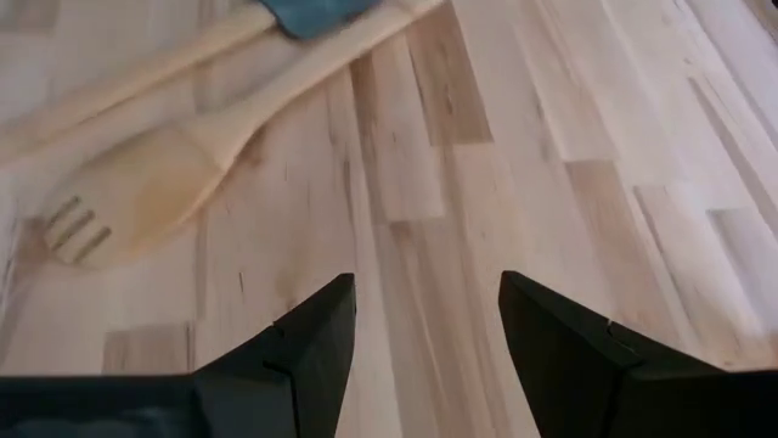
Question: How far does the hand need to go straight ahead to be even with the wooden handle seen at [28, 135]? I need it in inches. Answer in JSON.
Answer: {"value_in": 4.8}

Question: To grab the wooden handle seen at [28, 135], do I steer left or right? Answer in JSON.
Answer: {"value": "left"}

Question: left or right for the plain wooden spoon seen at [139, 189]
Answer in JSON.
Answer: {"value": "left"}

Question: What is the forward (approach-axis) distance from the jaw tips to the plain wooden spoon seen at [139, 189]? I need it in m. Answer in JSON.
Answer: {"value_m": 0.100}

